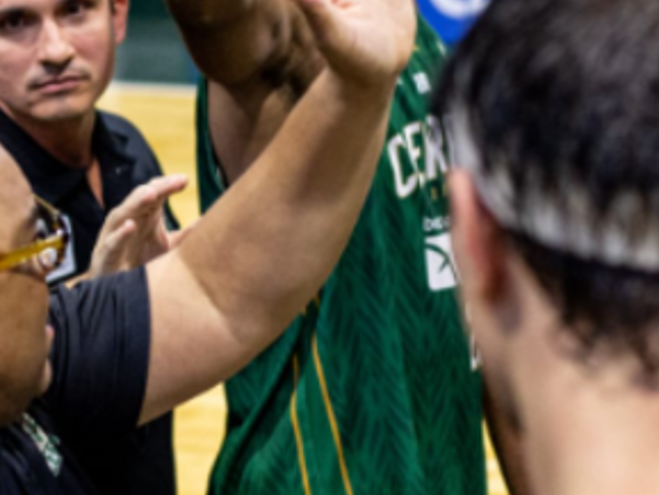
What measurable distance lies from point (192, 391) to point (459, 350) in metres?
0.65

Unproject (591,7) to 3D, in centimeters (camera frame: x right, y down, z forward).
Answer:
(17, -15, 127)

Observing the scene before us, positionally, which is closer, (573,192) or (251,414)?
(573,192)

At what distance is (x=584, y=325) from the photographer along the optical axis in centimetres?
127

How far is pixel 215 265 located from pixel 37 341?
352 mm

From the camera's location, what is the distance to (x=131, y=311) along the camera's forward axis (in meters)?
2.49

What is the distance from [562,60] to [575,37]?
0.07 ft

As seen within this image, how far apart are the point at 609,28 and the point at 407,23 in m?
1.06

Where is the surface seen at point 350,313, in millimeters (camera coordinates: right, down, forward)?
(31, 102, 3011)

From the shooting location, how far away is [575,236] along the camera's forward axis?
1.25 metres

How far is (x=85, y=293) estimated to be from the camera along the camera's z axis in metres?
2.53

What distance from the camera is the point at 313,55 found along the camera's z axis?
3075mm

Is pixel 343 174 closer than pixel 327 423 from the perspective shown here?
Yes

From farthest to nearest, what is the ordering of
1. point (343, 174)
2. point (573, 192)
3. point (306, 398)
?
point (306, 398), point (343, 174), point (573, 192)

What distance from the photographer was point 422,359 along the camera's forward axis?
3.04m

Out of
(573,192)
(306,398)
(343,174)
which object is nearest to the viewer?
(573,192)

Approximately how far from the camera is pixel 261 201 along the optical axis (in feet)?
7.92

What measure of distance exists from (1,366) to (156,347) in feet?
1.24

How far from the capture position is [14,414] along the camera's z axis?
2.21 meters

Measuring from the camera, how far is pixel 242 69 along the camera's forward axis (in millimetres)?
3029

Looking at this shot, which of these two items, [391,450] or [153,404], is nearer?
[153,404]

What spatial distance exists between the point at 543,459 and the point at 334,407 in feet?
5.60

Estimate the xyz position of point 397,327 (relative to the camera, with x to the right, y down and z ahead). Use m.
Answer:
(0.10, 0.12, 3.02)
